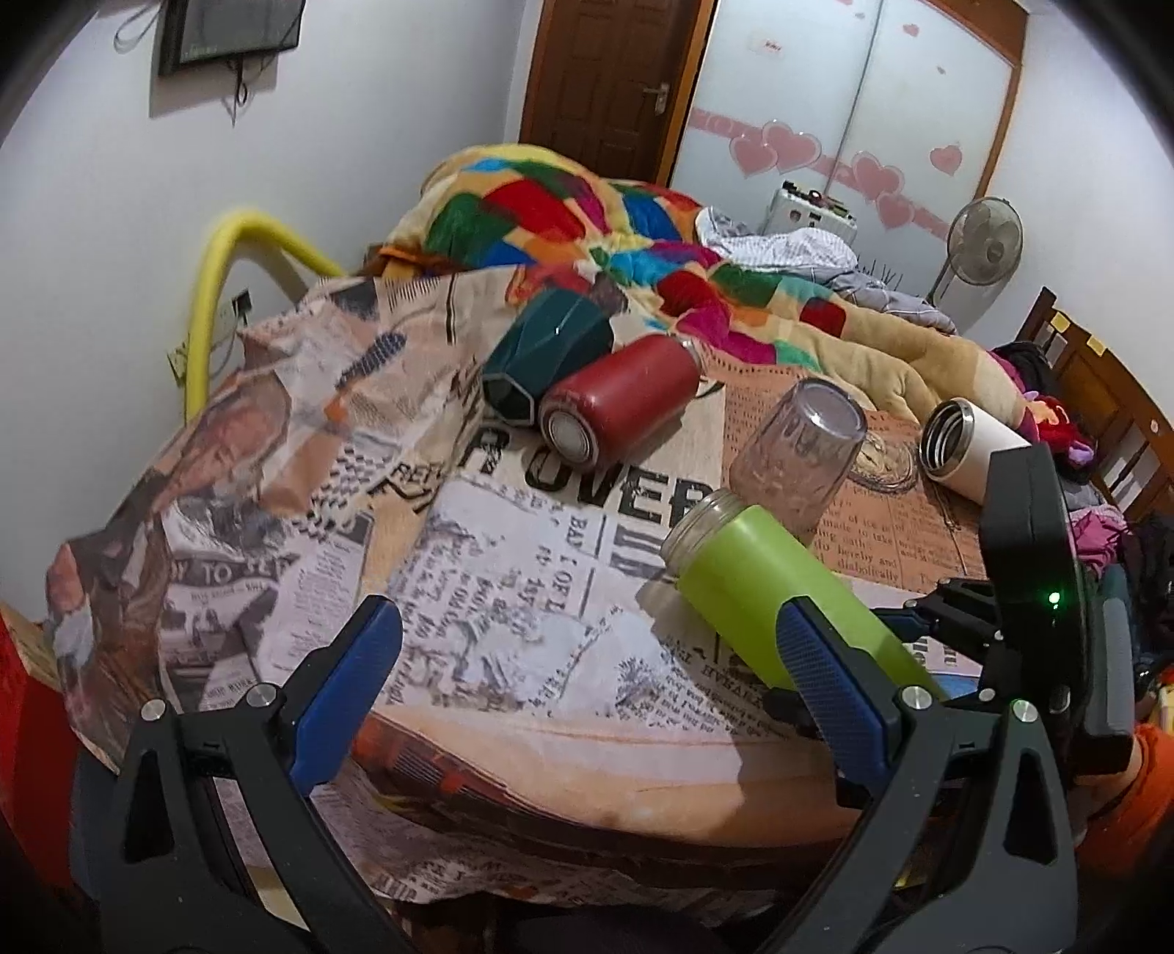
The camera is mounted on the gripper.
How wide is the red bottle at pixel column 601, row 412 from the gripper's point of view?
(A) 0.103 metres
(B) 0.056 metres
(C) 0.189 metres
(B)
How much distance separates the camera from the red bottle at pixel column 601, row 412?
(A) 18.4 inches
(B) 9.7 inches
(B)
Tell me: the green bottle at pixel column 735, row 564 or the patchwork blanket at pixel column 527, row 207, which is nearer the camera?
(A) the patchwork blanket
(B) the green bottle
(B)
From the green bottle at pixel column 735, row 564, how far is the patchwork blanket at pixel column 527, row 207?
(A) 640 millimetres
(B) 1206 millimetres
(A)
